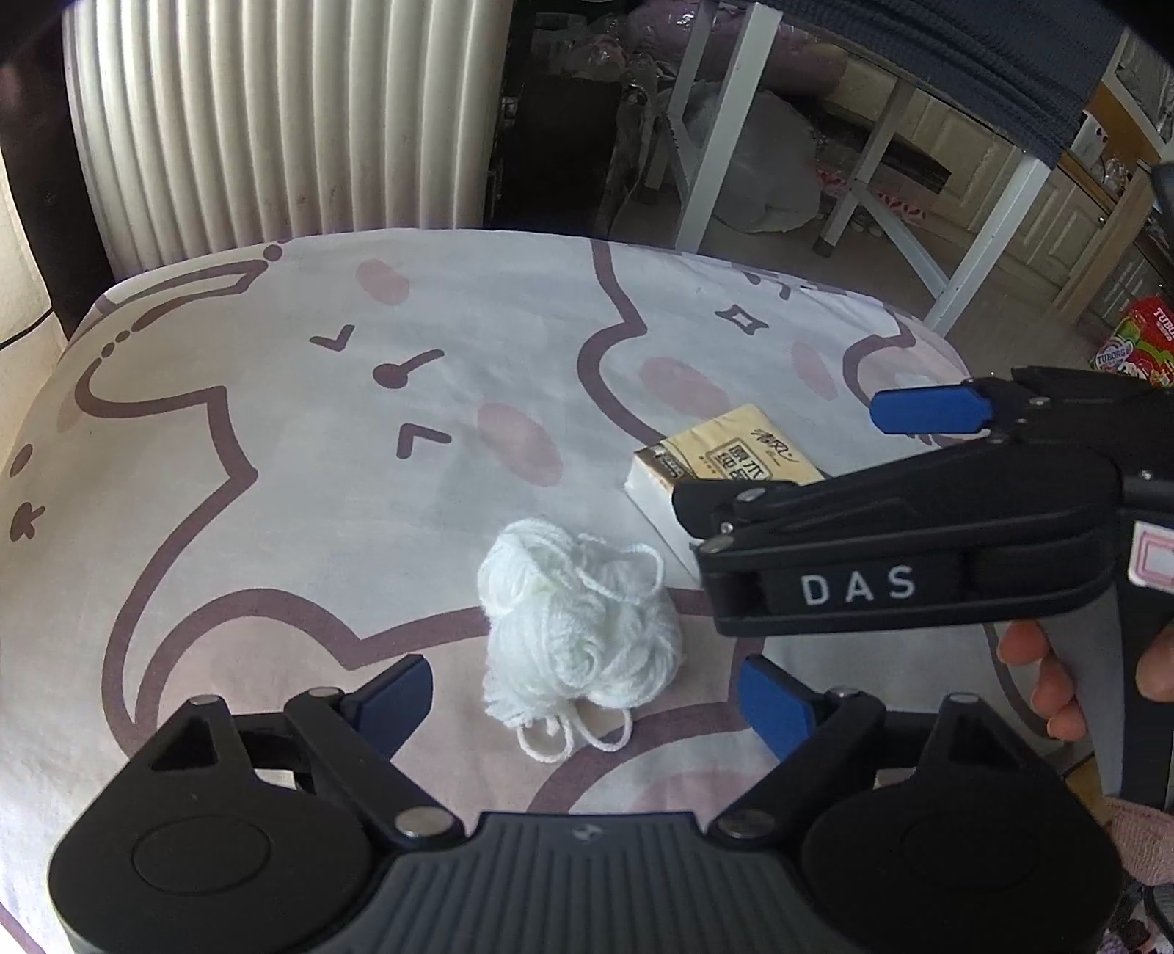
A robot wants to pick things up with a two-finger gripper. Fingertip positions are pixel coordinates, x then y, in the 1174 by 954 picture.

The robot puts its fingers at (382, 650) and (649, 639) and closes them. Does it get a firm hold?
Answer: No

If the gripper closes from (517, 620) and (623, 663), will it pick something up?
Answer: No

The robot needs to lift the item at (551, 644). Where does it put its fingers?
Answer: [[448, 583], [694, 698]]

